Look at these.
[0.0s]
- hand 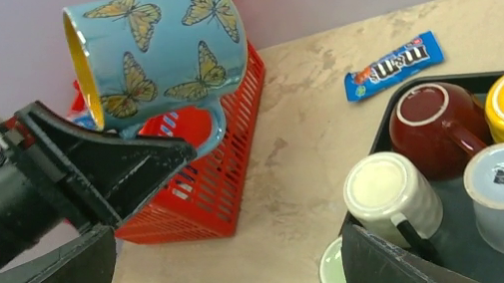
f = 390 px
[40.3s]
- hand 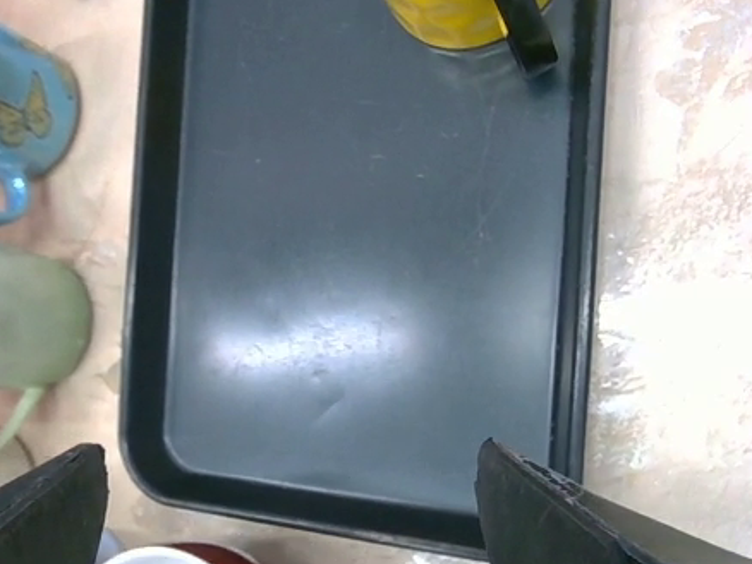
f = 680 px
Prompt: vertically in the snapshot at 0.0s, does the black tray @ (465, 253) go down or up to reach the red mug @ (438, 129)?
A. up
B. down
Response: A

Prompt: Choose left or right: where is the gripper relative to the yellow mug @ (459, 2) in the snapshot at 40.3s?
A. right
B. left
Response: B

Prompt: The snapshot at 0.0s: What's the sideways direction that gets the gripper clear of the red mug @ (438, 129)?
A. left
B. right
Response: A

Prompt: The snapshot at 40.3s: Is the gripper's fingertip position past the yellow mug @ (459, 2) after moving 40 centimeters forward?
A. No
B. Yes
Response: B

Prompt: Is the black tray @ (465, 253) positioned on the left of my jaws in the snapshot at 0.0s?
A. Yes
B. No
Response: B

